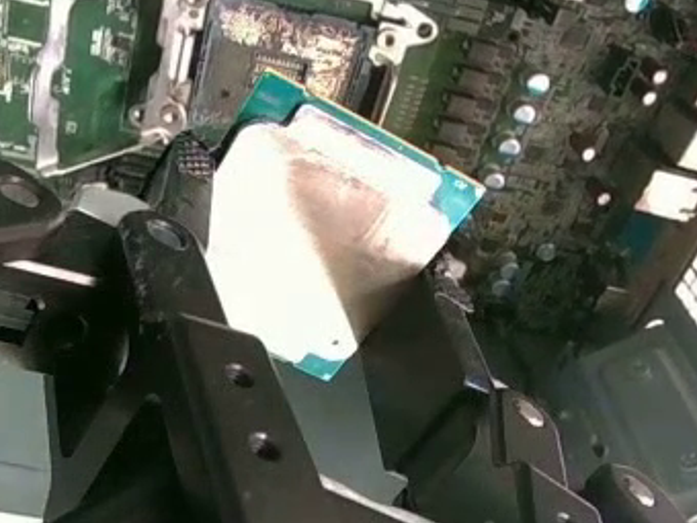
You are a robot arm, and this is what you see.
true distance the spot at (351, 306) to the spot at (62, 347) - 6.1cm.
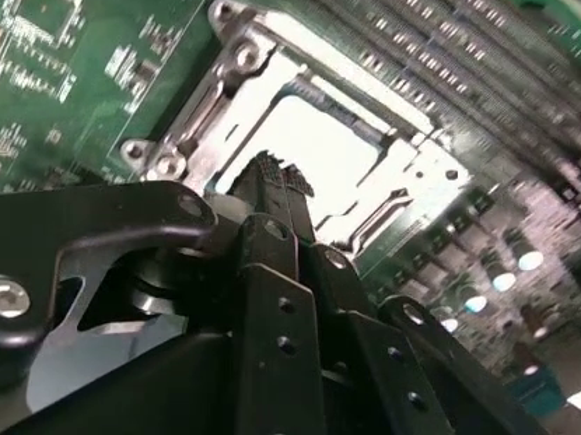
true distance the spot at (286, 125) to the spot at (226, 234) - 6.8cm.
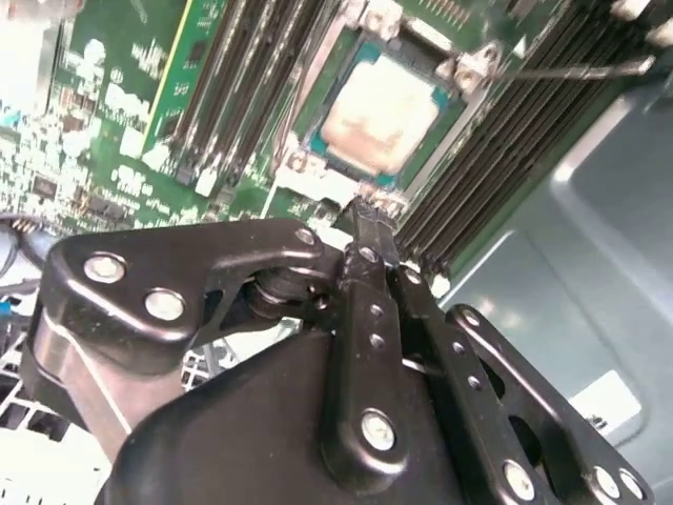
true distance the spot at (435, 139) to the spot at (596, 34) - 7.7cm.
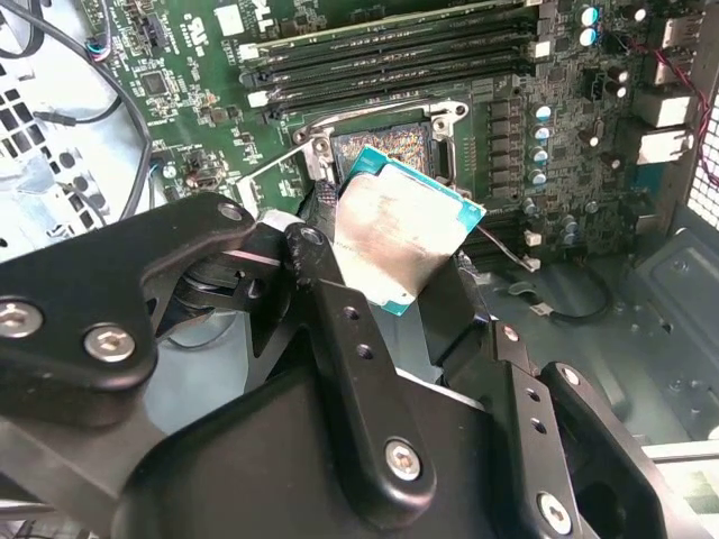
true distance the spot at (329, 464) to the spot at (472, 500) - 2.5cm.
